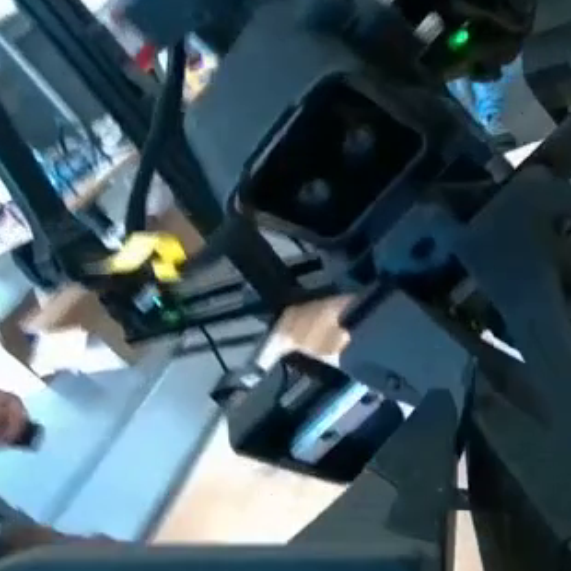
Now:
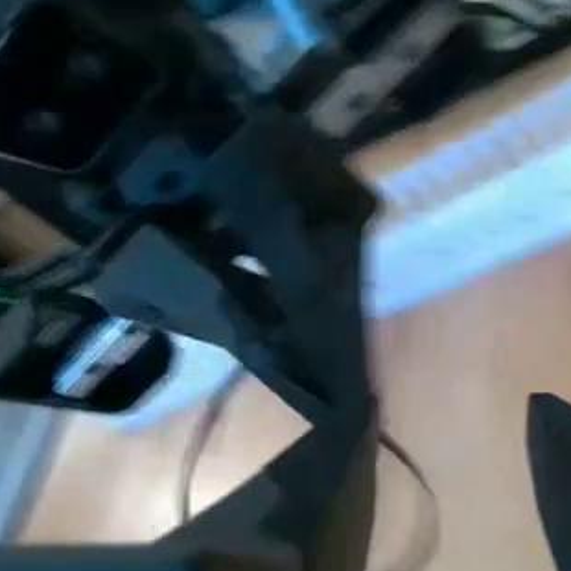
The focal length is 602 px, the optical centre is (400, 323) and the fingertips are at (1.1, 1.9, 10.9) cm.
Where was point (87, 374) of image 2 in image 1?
[322, 440]
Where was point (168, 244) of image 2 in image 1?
[421, 312]
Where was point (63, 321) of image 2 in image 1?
[305, 384]
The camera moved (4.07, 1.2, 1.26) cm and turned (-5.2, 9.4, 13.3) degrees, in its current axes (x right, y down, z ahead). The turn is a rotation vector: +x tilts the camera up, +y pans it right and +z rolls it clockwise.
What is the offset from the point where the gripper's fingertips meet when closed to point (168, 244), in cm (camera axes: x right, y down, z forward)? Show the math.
Match in image 1: (421, 312)
Lens distortion: small
Corrected for the turn = (421, 312) rotated by (5.2, -9.4, -13.3) degrees = (313, 264)
Parallax in x = 313 - 168 = 145 px
Pixels from centre = 313 - 400 = -87 px
Depth = (focal length · move right - pixels from centre · move ahead) / parallax = (602 · 4.07 - (-87) · 1.26) / 145 = (2450.14 - (-109.62)) / 145 = 2559.76 / 145 = 17.7 cm
Right of the camera = (x - centre x) · depth / focal length = (168 - 400) · 17.7 / 602 = -6.8 cm
Down from the camera = (y - centre y) · depth / focal length = (244 - 323) · 17.7 / 602 = -2.3 cm
From the fingertips = (right, down, depth) - fingertips = (-6.8, -2.3, 17.7) - (1.1, 1.9, 10.9) = (-7.9, -4.2, 6.8) cm
Between the fingers? no
